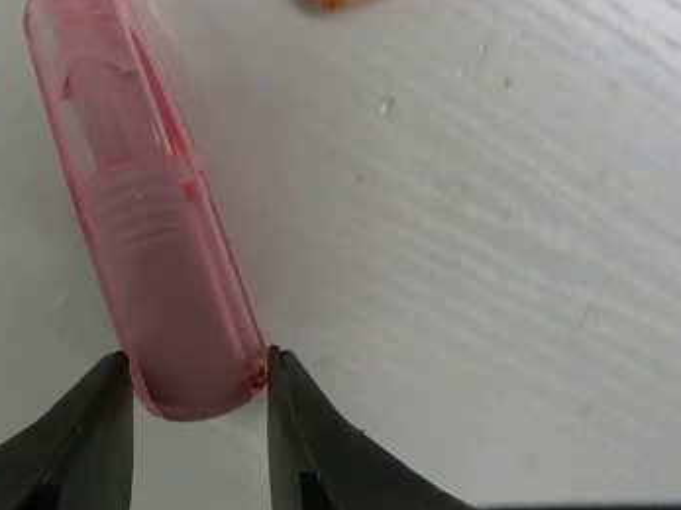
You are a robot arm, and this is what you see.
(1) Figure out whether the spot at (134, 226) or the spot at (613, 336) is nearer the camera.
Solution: spot at (134, 226)
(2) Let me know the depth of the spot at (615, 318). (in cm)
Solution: 15.5
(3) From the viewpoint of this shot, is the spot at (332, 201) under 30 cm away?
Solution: Yes
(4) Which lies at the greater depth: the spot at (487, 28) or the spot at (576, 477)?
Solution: spot at (576, 477)
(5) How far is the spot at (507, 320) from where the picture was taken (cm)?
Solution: 15.6
